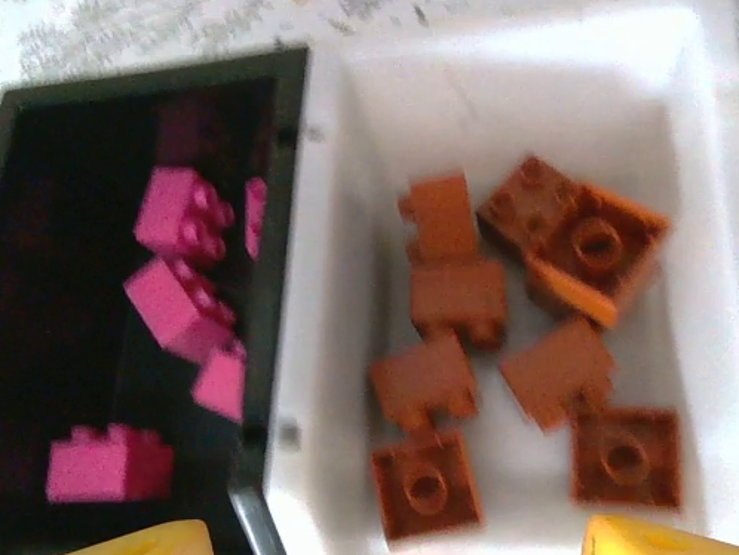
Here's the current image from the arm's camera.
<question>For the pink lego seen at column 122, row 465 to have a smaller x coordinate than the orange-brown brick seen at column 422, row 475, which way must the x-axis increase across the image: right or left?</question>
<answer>right</answer>
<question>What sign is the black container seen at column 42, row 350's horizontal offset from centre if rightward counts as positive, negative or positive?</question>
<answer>negative</answer>
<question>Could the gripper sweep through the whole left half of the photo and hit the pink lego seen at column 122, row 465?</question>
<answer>yes</answer>
